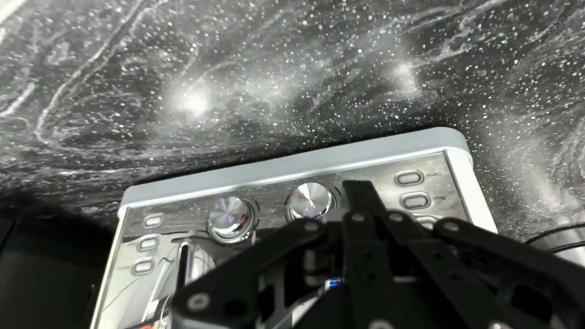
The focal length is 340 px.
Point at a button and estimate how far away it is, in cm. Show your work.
Position in the image: (417, 200)
Endpoints: (401, 202), (429, 199)
Span in pixels = sqrt((429 - 401)**2 + (202 - 199)**2) = 28 px
True span ~ 1.7 cm
Distance from the camera = focal length * true span / span in pixels = 340 * 1.7 / 28 = 20.6 cm
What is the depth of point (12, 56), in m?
0.186
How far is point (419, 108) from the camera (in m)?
0.227
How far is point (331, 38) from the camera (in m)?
0.184
